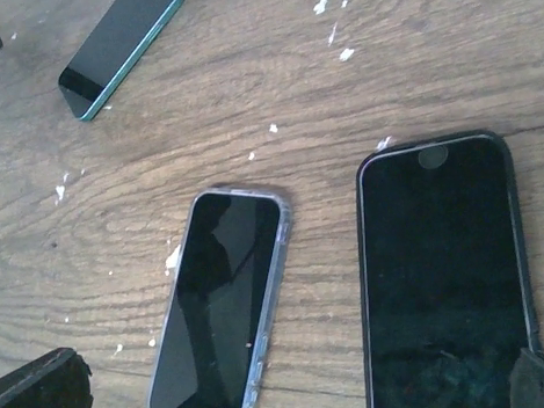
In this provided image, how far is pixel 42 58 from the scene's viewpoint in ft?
1.602

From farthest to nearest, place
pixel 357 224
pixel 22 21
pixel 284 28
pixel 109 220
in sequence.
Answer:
pixel 22 21, pixel 109 220, pixel 284 28, pixel 357 224

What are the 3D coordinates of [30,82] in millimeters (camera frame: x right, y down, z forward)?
(-255, -128, 491)

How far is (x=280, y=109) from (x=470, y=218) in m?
0.142

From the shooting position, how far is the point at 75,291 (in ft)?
1.203

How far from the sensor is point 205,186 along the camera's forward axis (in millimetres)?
314

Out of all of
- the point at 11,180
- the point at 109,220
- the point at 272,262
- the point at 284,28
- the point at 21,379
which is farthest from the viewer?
the point at 11,180

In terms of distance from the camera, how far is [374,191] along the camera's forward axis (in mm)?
231

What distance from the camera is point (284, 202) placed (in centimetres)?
27.1

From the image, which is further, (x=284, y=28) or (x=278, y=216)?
(x=284, y=28)

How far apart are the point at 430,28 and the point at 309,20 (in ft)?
0.275

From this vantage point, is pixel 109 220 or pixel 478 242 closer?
pixel 478 242

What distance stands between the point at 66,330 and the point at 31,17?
367mm

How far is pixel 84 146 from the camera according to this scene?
1.335ft

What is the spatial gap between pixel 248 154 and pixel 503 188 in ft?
0.521

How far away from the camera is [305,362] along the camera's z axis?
0.243m

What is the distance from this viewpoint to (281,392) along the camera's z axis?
0.810 feet

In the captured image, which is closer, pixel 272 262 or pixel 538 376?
pixel 538 376

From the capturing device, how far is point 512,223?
0.627ft

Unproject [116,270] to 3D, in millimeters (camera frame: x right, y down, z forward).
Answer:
(-117, 50, 345)

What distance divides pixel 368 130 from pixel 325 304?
0.100 m

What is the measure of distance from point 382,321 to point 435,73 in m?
0.134

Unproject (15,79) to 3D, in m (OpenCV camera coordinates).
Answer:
(-0.282, -0.137, 0.511)
